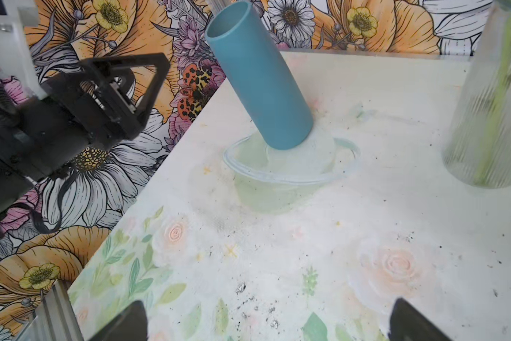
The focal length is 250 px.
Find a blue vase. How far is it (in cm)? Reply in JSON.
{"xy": [249, 56], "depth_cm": 31.6}
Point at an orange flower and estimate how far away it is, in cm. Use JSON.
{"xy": [378, 18], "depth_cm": 44.7}
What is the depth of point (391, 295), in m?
0.28
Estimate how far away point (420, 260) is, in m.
0.29
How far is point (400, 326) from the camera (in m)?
0.09
